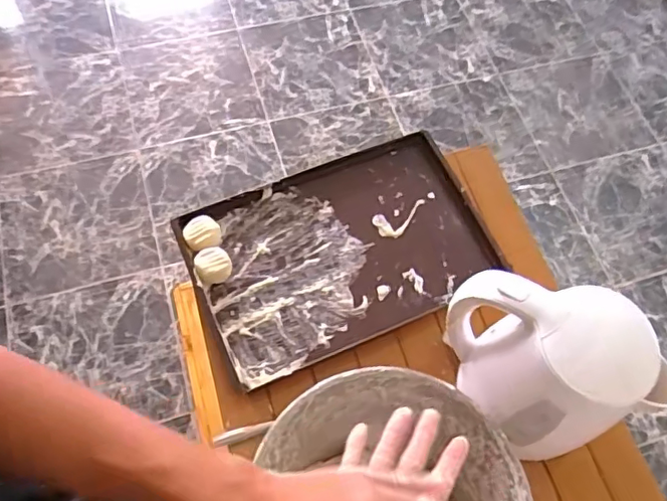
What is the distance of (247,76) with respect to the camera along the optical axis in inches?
69.92

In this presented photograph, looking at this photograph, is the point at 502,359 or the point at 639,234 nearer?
the point at 502,359

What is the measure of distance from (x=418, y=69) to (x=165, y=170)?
0.852m

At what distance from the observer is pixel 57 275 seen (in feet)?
4.833

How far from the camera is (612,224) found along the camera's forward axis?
1.614 meters

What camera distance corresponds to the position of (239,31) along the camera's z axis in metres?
1.842

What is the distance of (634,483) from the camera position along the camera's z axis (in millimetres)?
666

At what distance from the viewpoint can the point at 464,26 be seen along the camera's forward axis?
1904 mm

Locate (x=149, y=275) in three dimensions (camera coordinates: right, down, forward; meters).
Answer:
(-0.483, 0.064, 1.488)

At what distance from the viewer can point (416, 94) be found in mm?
1780

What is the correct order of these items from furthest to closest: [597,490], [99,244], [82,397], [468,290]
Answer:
[99,244] → [597,490] → [468,290] → [82,397]

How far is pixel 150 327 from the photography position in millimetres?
1442

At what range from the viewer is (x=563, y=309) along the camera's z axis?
1.573 ft

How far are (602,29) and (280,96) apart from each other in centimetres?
113.5

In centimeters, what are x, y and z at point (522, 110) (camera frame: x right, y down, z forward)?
(59.3, -43.9, 177.9)

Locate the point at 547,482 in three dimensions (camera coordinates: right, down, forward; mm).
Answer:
(236, 255, 625)

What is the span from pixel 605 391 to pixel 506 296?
108 millimetres

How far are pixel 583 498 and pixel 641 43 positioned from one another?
1748 mm

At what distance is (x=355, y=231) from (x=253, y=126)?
42.08 inches

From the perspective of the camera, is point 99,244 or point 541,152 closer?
point 99,244

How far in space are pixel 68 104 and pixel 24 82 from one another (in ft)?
0.534

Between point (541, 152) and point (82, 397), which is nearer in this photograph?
point (82, 397)

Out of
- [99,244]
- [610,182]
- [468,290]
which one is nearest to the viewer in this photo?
[468,290]
